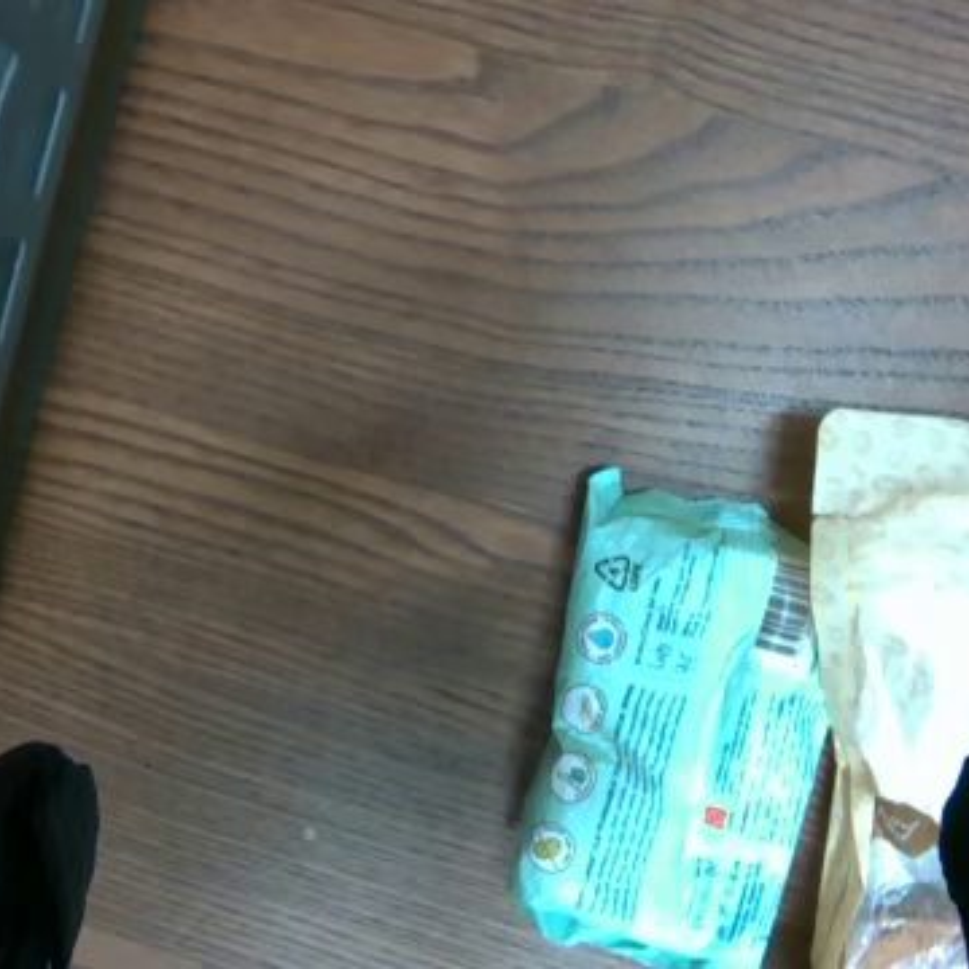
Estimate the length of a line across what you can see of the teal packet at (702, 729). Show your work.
True span ≈ 6.9 cm
Endpoints: (557, 702), (816, 752)
Apparent span = sqrt((816 - 557)^2 + (752 - 702)^2) = 264 px
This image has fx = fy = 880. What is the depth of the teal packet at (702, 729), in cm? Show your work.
Distance from the camera = focal length * true span / apparent span = 880 * 6.9 / 264 = 23.0 cm
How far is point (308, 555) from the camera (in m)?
0.257
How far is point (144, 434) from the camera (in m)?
0.257
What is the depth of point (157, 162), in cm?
25.0
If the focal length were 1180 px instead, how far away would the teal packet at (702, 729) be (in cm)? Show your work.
Distance from the camera = focal length * true span / apparent span = 1180 * 6.9 / 264 = 30.8 cm
